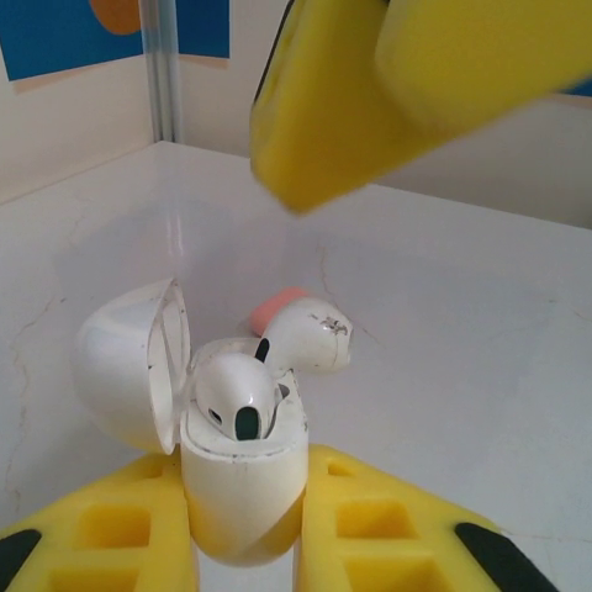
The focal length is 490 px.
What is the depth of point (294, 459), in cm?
6.9
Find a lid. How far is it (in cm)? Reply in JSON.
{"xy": [131, 357], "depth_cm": 6.9}
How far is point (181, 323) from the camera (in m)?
0.094
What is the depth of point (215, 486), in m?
0.069
